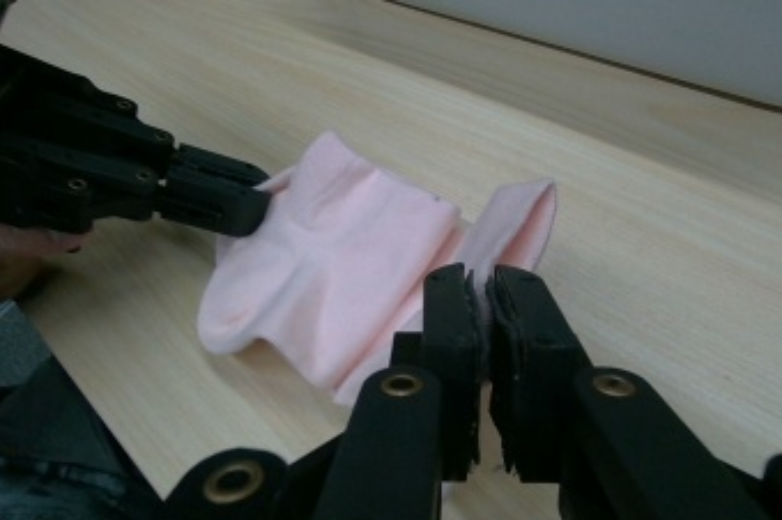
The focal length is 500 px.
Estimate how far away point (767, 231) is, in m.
0.18
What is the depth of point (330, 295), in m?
0.18
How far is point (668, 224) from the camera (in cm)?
18.9
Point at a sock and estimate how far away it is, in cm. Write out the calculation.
Location: (330, 263)
Endpoints: (346, 403), (395, 176)
Apparent size = √((395 − 346)² + (403 − 176)²) = 232 px
Actual size ≈ 8.9 cm
Distance from the camera = focal length × actual size / apparent size = 500 × 8.9 / 232 = 19.2 cm
